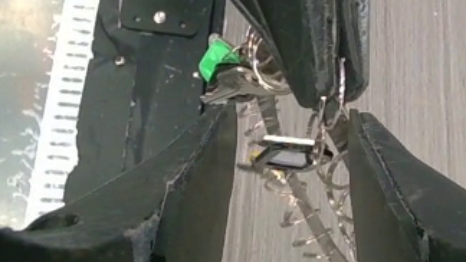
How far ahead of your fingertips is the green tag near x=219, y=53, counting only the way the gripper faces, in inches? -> About 2.7 inches, forward only.
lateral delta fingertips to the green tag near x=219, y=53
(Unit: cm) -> Should be 3.1 centimetres left.
